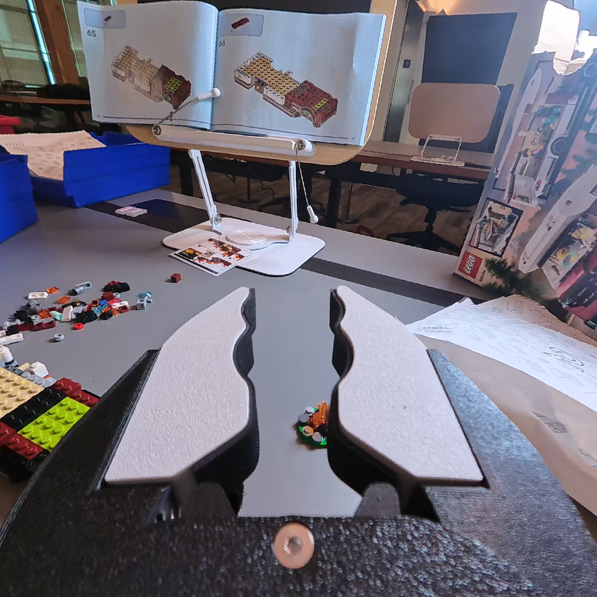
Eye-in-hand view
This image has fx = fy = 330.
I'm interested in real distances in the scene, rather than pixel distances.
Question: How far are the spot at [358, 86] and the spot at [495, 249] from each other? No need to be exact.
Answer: 0.26 metres.

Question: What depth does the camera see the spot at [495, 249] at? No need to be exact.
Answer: 0.43 metres.

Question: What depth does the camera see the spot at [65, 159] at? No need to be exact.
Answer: 0.59 metres.

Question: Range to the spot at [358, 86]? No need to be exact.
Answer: 0.38 metres.

